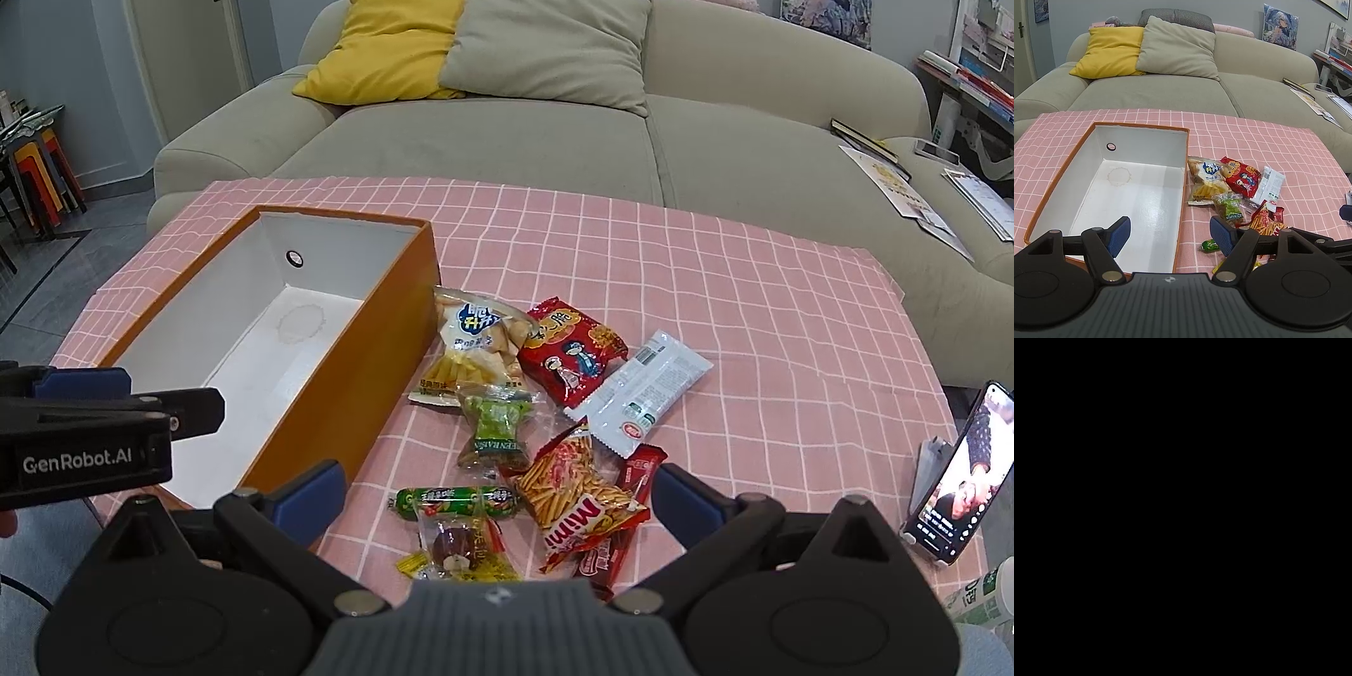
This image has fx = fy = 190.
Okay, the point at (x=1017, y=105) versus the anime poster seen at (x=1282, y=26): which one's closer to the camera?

point at (x=1017, y=105)

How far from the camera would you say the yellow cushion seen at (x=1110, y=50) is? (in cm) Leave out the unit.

86.2

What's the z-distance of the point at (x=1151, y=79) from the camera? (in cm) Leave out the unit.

85.3

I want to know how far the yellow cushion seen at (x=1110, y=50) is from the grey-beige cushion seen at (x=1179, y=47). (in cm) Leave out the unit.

37.4

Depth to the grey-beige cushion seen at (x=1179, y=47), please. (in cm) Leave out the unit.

89.4

